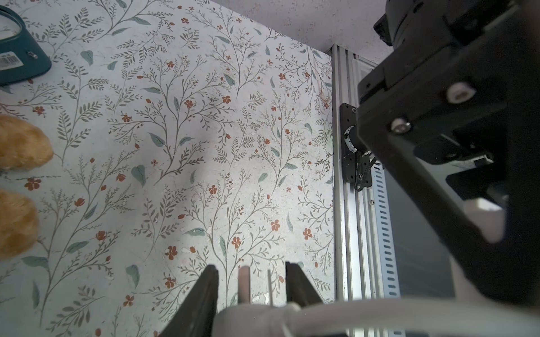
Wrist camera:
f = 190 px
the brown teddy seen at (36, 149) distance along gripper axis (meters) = 0.160
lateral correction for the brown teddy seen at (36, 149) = left
